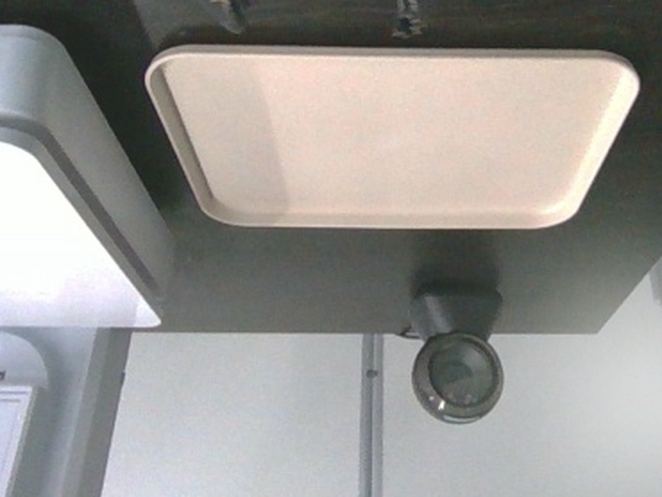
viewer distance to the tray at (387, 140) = 50.7 cm.
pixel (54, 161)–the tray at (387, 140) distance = 22.0 cm.
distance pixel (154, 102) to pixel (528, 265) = 41.0 cm.
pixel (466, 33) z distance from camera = 40.5 cm.
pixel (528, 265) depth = 70.5 cm.
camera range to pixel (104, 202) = 46.9 cm.
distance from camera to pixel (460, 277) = 73.7 cm.
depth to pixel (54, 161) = 39.7 cm.
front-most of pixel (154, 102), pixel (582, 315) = Pixel (154, 102).
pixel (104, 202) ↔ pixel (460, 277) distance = 38.9 cm.
